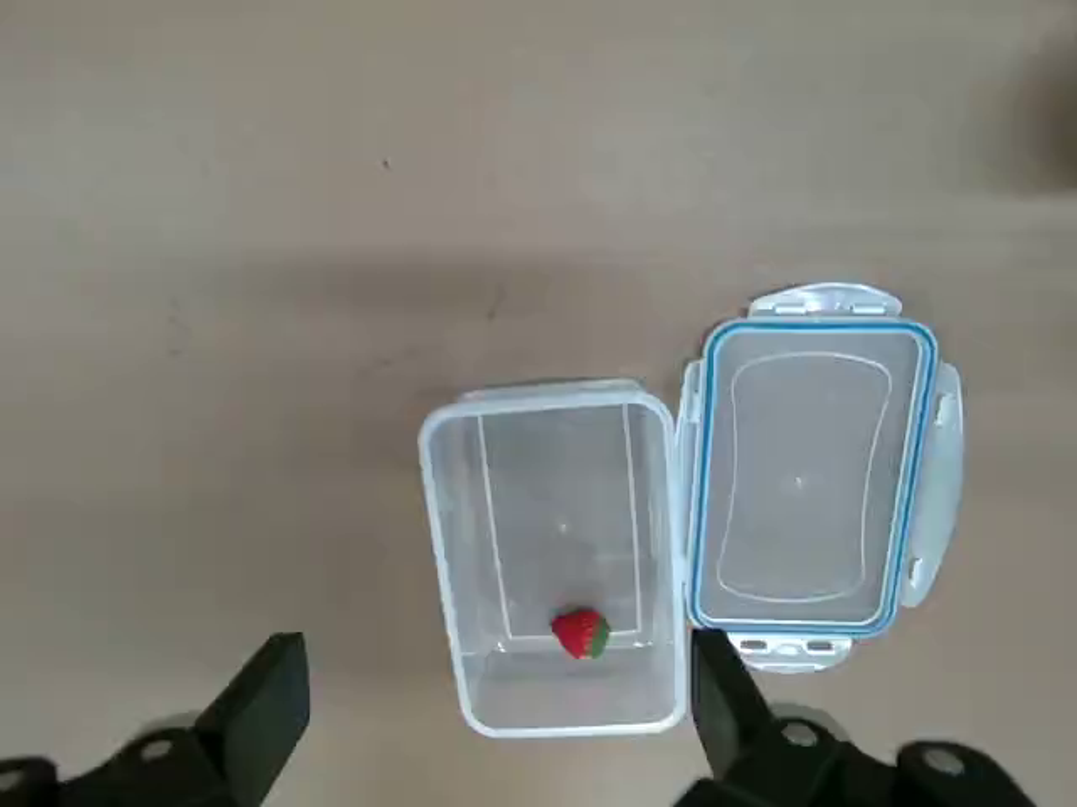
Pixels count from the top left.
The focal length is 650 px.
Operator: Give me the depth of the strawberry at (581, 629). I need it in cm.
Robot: ~41.6 cm
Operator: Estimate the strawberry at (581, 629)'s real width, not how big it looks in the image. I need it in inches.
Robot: ~1.3 in
